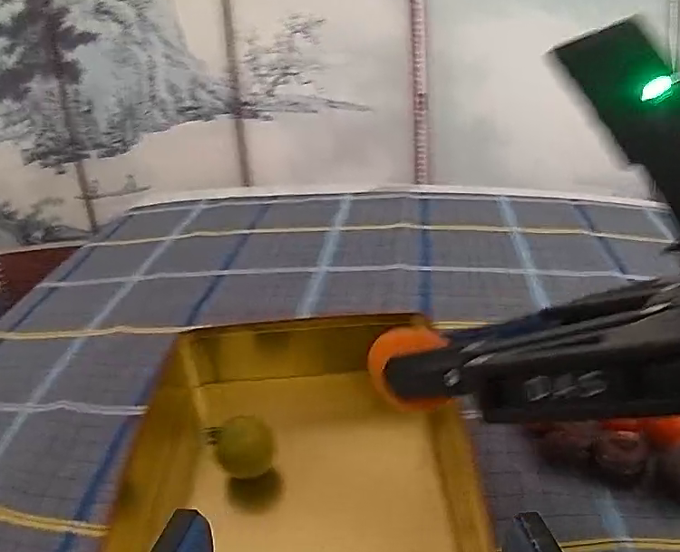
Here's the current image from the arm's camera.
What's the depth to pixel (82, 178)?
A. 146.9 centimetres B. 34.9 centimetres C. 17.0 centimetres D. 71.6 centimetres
A.
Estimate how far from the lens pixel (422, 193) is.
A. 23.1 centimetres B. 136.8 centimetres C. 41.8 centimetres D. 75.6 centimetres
D.
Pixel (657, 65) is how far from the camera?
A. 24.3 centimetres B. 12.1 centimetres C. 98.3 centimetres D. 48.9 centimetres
B.
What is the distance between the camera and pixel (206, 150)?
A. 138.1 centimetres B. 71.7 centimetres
A.
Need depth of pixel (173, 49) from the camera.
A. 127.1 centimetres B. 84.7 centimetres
A.
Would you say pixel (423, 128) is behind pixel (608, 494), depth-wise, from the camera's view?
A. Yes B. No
A.
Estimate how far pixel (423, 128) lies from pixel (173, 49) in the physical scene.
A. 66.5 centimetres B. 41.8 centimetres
A.
